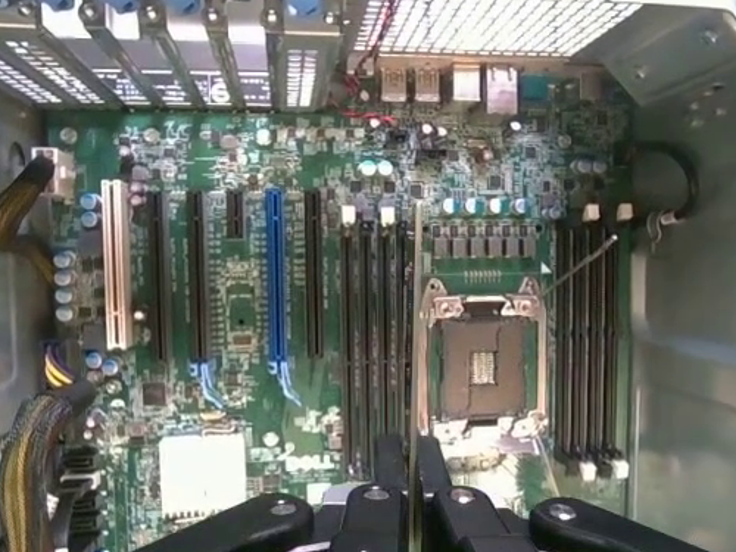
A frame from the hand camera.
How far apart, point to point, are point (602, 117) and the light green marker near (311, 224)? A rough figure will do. No light green marker in view, so I can't say.
Any CPU socket in view? Return a boolean. true
What's the depth to point (730, 128)? A rough figure will do. It's about 264 millimeters away.
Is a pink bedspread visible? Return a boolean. false
Let me know the depth of point (543, 146). A rough figure will do. The camera is 335 millimeters from point (543, 146).
